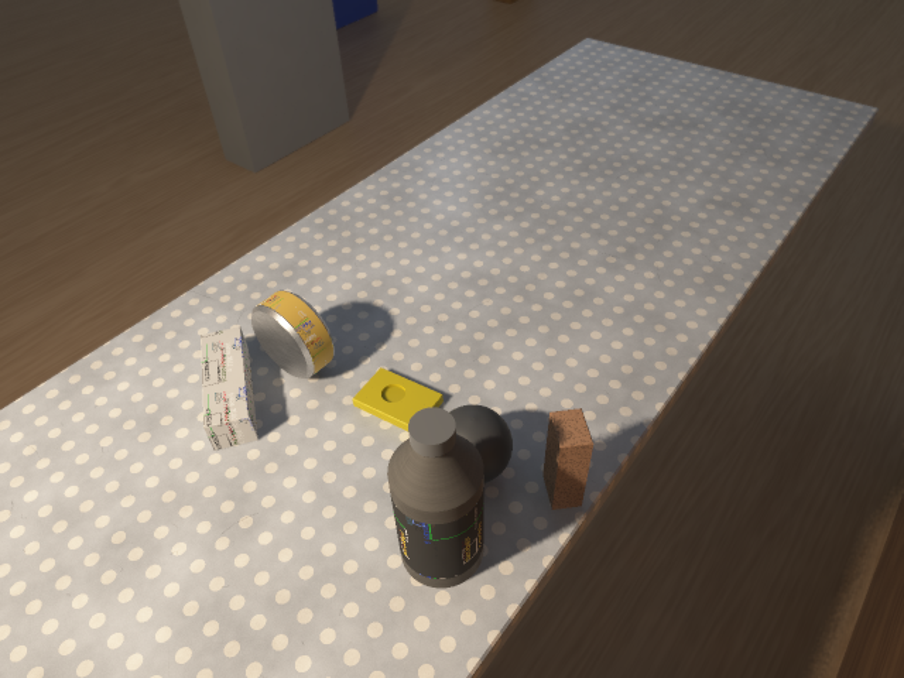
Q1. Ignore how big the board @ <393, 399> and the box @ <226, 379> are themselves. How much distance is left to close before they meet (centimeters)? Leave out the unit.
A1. 9.1

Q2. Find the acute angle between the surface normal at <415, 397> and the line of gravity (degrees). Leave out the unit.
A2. 0

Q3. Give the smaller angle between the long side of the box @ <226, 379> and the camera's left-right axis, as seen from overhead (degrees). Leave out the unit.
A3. 74

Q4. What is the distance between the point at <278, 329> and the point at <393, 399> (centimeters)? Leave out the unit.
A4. 12.4

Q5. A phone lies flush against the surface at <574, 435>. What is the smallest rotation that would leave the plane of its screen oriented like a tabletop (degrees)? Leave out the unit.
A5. 0

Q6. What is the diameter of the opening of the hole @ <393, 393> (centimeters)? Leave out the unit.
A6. 2.3

